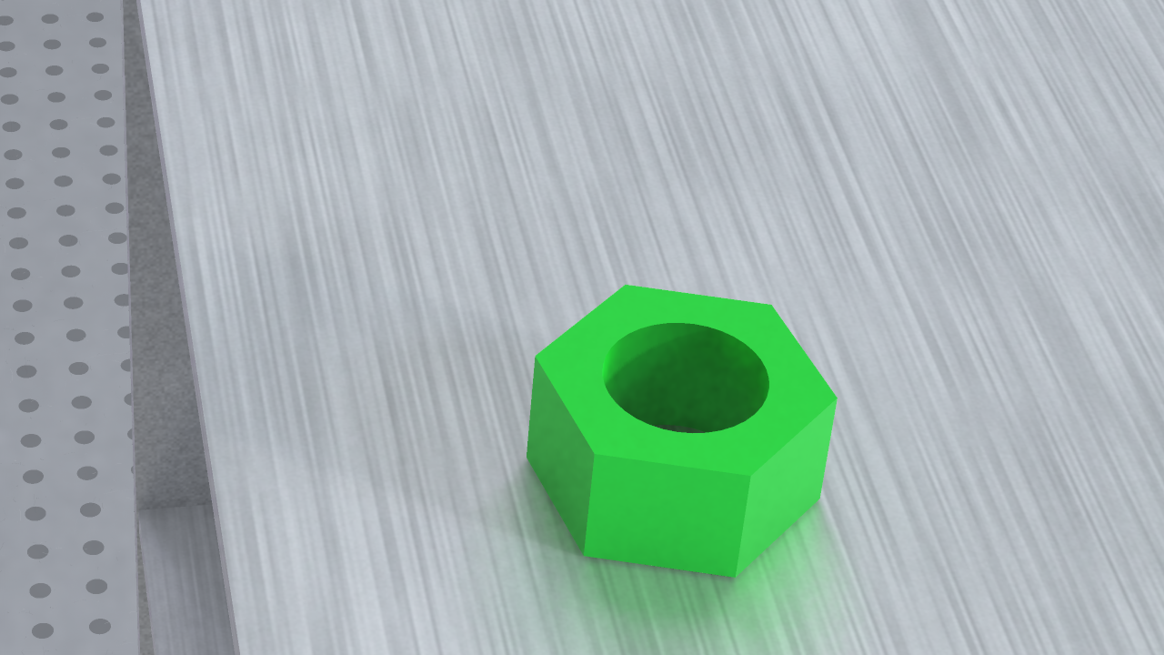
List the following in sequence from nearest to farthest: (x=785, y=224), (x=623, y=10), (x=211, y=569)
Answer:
(x=785, y=224), (x=623, y=10), (x=211, y=569)

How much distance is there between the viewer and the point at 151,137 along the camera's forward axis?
60.5 cm

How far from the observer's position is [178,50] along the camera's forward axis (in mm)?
526

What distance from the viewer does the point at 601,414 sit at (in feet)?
1.411

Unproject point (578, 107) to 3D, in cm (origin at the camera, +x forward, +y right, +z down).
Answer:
(52.2, -0.1, -3.8)

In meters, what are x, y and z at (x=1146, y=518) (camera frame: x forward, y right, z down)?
(0.452, 0.085, 0.029)

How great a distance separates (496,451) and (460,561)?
24mm

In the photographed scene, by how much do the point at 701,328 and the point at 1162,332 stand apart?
0.281 feet

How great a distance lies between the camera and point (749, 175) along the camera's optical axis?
1.675 feet

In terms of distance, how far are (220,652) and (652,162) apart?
0.183 meters

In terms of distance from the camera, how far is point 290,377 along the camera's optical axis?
46.2 centimetres

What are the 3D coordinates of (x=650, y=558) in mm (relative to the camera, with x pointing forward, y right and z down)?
(435, 10, 33)

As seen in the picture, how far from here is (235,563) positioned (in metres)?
0.430

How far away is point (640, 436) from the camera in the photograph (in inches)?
16.82

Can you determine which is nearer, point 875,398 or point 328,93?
point 875,398

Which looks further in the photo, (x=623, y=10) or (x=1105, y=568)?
(x=623, y=10)

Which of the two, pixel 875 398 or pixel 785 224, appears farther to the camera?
pixel 785 224

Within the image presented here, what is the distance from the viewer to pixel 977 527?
0.448m

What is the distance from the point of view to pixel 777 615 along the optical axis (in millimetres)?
431

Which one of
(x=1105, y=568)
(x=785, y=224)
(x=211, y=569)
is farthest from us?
(x=211, y=569)

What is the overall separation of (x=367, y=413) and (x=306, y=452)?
0.013 m

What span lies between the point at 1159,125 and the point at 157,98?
0.575ft
